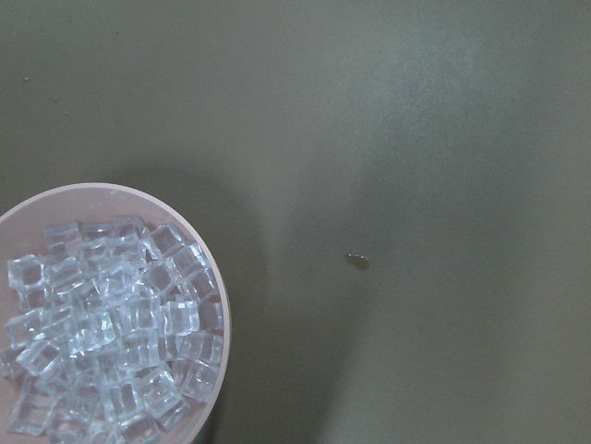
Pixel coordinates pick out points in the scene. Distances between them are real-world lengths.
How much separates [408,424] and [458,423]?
1.51 inches

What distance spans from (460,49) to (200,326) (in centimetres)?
32.8

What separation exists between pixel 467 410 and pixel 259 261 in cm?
20.3

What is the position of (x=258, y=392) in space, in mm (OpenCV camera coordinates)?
(-32, 141, 350)

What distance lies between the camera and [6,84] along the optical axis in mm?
426

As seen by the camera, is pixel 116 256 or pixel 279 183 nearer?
pixel 116 256

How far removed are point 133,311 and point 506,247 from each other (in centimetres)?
29.7

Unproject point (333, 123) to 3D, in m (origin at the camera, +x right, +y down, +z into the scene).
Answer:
(0.034, -0.088, 0.386)

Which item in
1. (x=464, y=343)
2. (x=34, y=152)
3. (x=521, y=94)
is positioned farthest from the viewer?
(x=34, y=152)

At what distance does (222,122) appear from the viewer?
396 millimetres

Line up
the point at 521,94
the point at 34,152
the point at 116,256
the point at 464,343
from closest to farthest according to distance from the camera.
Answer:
1. the point at 116,256
2. the point at 464,343
3. the point at 521,94
4. the point at 34,152

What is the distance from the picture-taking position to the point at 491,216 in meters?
0.358

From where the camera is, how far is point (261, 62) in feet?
1.325

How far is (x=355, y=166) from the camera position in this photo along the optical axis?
0.377 m

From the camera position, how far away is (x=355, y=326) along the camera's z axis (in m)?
0.352

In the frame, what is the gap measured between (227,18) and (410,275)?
298 mm

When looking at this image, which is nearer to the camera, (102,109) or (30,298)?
(30,298)

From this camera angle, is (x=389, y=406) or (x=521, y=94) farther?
(x=521, y=94)

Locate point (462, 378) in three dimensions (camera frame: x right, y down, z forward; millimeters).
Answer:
(131, 125, 337)

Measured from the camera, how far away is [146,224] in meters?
0.329

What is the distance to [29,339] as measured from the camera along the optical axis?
1.020ft

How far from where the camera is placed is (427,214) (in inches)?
14.31

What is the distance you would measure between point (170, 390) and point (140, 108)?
25.6cm
